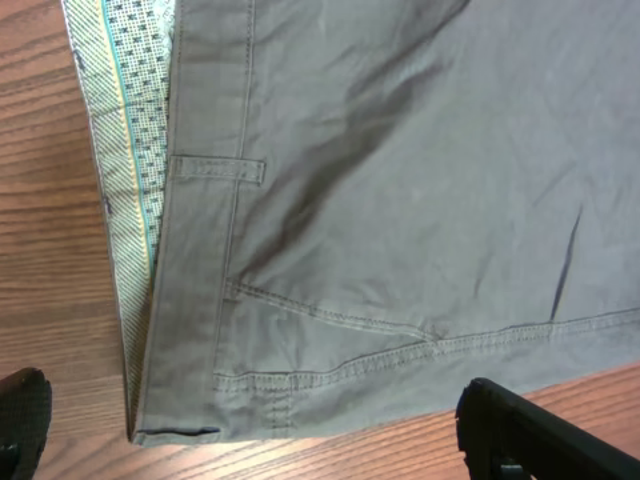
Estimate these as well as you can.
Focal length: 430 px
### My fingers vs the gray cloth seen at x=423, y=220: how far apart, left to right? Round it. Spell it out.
four inches to the right

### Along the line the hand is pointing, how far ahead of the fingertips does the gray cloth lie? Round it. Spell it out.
seven inches

